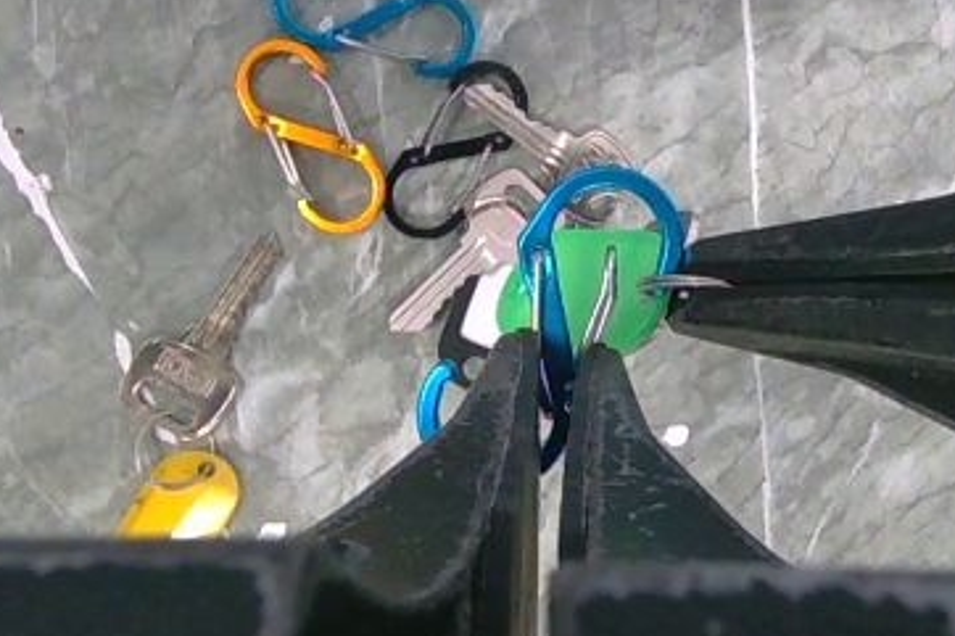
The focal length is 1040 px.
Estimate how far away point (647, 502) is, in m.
0.091
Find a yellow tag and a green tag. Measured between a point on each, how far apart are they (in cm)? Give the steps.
Yellow tag: pixel (188, 497), depth ~ 25.2 cm
Green tag: pixel (642, 312), depth ~ 14.8 cm
Offset across the image ~ 12.0 cm
Depth offset = 25.2 - 14.8 = 10.4 cm
Distance = sqrt(offset across the image**2 + depth offset**2) = sqrt(12.0**2 + 10.4**2) = 15.9 cm
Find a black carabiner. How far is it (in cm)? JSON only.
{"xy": [423, 154], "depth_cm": 26.4}
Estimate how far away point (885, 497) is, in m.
0.319
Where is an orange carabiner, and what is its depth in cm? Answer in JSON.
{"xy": [283, 133], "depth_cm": 25.5}
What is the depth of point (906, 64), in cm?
31.5
